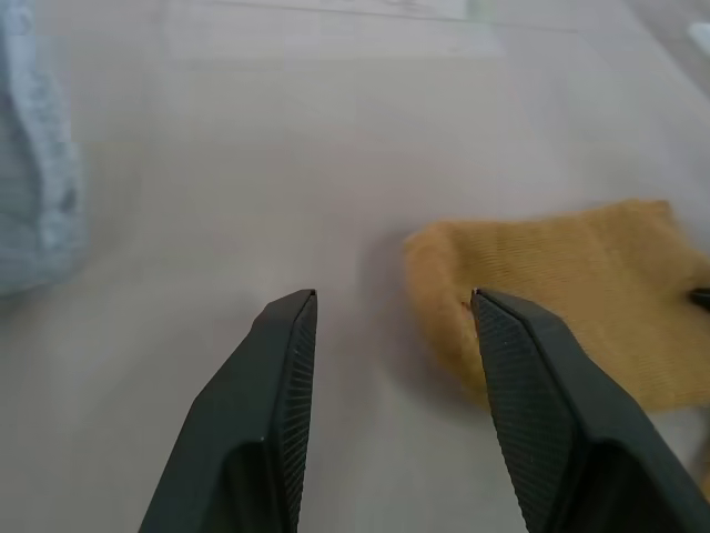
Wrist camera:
> What is the range offset of pixel <634, 290> behind pixel <270, 269>? Reply in plain English.
Around 5.7 cm deeper.
> At what distance from the camera does pixel <63, 453> appear? Reply in plain English.
About 9.1 cm from the camera.
> How far into the scene is pixel <565, 222>, counting from the camera? Reply in plain English.
The depth is 17.5 cm.
> What is the direct line distance between pixel <124, 404> and pixel <565, 222>? Reply in plain English.
My estimate is 16.5 cm.
> Please tell me the depth of pixel <124, 404> as seen from the camera. Reply in plain English.
Roughly 9.8 cm from the viewpoint.
> distance from camera to pixel <44, 347>? Reply in plain English.
Somewhere near 9.9 cm.
> Guess how far pixel <498, 257> is from the lens. Reply in plain English.
15.9 cm, roughly.
